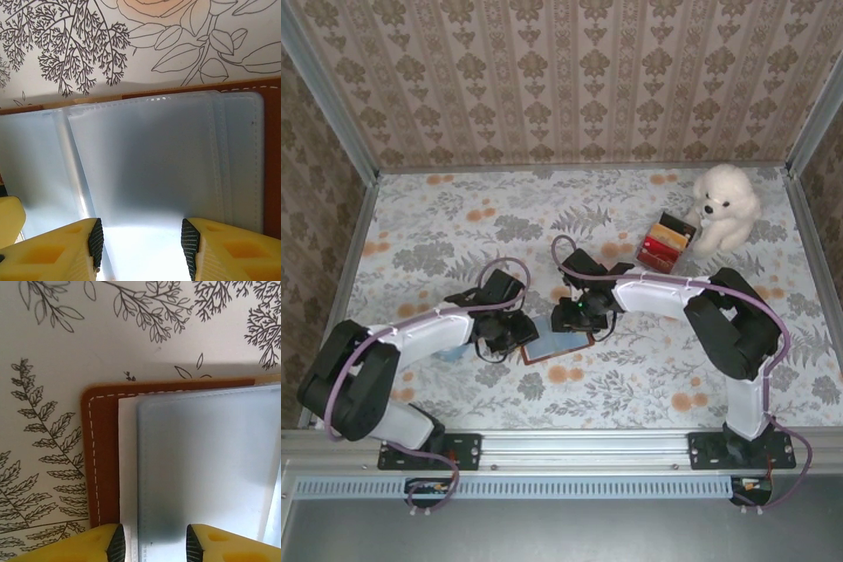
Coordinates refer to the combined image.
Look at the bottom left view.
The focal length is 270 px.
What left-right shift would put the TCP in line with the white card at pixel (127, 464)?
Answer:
Left 1 cm.
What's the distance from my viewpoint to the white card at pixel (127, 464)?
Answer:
Around 9 cm.
